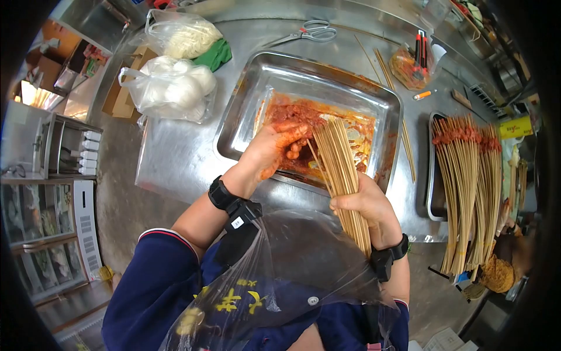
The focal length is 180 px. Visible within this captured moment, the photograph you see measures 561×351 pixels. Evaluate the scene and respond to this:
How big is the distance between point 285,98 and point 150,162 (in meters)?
0.41

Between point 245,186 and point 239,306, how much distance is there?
0.18 meters

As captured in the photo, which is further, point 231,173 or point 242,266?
point 231,173

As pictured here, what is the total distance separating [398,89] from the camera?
14.93 inches

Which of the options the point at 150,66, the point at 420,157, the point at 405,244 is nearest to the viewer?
the point at 405,244

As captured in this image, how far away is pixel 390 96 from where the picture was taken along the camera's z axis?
1.169 feet

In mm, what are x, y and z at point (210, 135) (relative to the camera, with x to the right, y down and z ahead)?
(-160, -94, 426)

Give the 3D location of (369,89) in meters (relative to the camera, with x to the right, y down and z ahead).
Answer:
(0.233, -0.206, 0.360)

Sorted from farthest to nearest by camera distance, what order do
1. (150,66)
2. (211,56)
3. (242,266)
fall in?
(211,56) → (150,66) → (242,266)

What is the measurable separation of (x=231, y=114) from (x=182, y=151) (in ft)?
0.54

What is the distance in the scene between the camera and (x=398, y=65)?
0.34 meters

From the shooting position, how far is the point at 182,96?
30.6cm

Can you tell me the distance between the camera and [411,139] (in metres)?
0.37

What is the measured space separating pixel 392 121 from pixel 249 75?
361 mm

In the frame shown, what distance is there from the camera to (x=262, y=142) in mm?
265

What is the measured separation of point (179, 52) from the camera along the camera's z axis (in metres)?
0.38

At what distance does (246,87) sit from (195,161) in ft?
0.72

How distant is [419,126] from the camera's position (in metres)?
0.37

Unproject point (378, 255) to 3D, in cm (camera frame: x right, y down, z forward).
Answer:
(16.2, 12.7, 22.5)

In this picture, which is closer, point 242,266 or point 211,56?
point 242,266

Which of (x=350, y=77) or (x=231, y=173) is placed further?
(x=350, y=77)

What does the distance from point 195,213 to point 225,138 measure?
179mm

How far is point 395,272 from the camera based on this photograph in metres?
0.23
